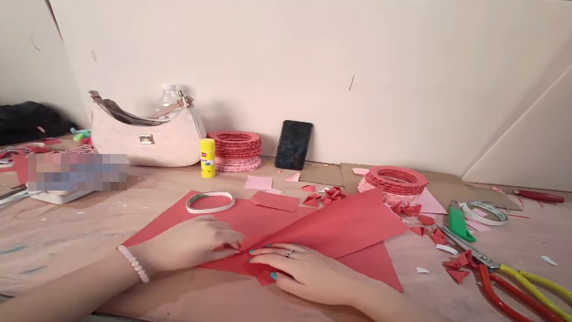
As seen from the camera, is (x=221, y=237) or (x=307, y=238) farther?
(x=307, y=238)

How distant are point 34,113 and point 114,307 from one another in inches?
30.97

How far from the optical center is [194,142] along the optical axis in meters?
0.613

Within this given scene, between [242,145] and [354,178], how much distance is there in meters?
0.297

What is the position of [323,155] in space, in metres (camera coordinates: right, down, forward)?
(0.101, -0.018, 0.748)

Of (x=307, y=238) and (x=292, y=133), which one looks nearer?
(x=307, y=238)

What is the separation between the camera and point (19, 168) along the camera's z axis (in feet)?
1.842

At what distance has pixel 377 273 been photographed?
14.24 inches

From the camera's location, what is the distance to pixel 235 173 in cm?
65.5

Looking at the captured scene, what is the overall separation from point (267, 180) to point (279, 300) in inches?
14.33

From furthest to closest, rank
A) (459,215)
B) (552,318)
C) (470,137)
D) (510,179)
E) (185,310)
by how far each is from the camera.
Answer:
(510,179) > (470,137) > (459,215) > (552,318) > (185,310)

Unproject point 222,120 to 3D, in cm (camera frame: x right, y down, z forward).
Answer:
(-16.4, -13.6, 73.2)

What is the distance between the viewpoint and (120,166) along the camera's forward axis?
56.6 centimetres

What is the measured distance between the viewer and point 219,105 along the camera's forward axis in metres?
0.717

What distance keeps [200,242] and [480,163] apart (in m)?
0.762

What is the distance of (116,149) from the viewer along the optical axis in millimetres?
608

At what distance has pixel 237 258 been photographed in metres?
0.361

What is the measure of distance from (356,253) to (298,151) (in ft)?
1.258

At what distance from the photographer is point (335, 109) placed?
0.694 metres

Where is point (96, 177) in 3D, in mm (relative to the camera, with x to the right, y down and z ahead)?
(-370, 43, 533)

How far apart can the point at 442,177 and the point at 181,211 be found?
2.209ft

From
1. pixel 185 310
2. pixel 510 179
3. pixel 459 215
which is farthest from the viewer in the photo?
pixel 510 179

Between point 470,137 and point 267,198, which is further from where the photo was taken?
point 470,137
